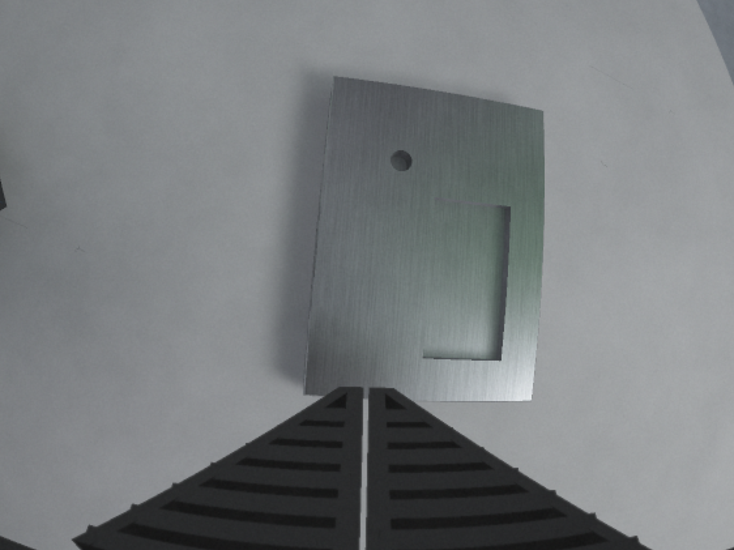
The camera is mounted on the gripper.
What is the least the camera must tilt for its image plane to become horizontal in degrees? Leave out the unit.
8
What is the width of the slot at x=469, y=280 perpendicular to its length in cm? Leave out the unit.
3
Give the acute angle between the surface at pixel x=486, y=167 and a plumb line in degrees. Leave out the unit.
90
